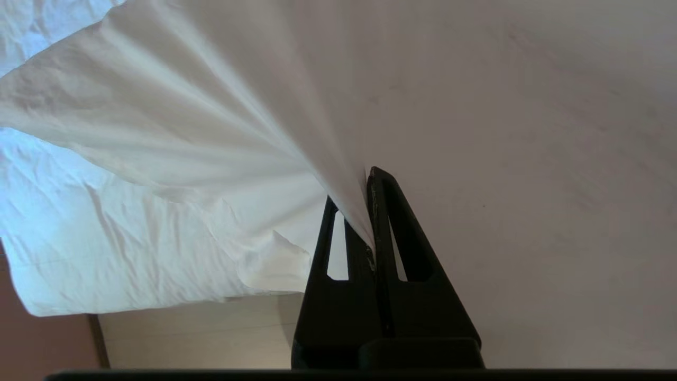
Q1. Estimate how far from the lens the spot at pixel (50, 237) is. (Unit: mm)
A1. Roughly 861 millimeters from the viewpoint.

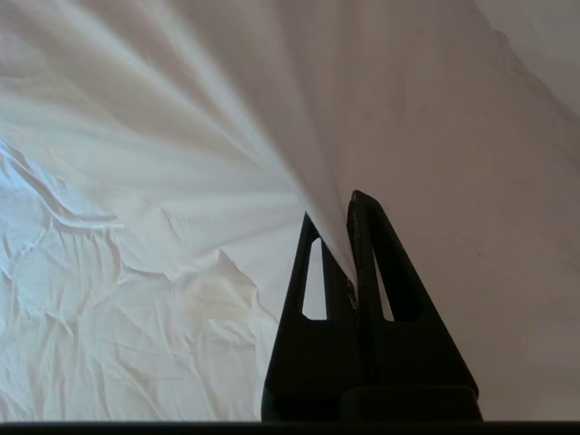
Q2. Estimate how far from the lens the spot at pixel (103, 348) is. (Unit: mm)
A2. Roughly 713 millimeters from the viewpoint.

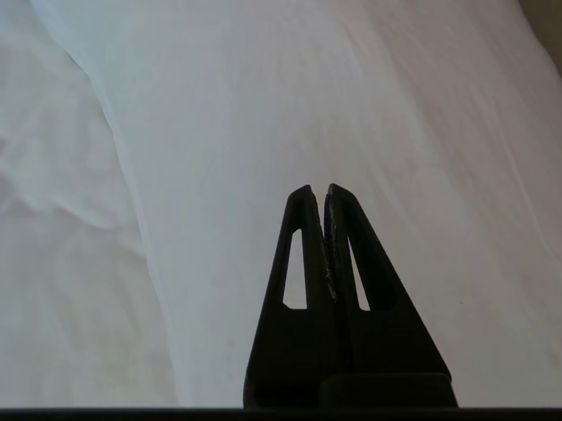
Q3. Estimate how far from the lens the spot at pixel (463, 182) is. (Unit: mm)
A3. Roughly 188 millimeters from the viewpoint.

